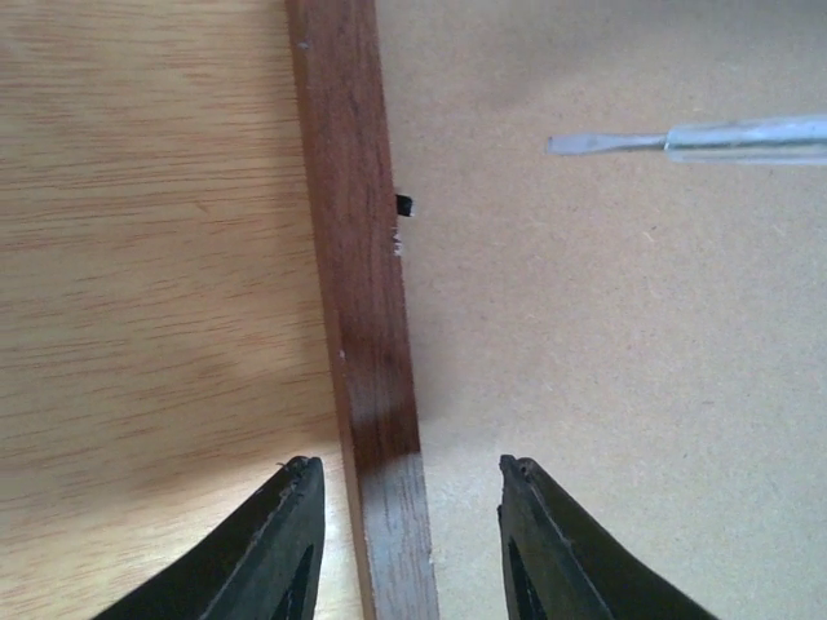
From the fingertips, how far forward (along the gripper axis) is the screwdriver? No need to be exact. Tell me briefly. Approx. 86 mm.
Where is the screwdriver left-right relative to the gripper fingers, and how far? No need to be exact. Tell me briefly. Close to 112 mm right.
